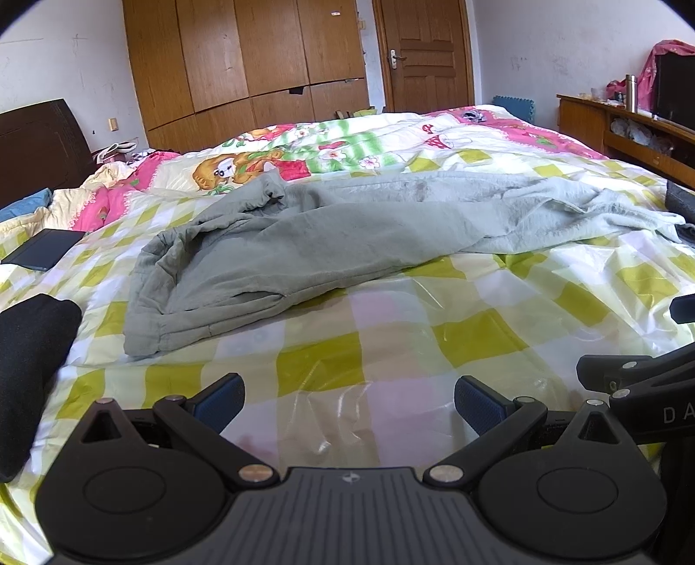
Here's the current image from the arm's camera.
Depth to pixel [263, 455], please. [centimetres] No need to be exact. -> Looks like 15 centimetres.
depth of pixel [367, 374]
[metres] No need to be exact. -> It's about 0.19 metres away.
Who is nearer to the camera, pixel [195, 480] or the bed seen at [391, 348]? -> Pixel [195, 480], I think.
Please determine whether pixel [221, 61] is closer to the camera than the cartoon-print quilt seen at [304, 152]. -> No
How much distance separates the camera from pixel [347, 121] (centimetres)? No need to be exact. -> That's 100 centimetres.
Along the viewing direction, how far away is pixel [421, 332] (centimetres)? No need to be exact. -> Around 22 centimetres.
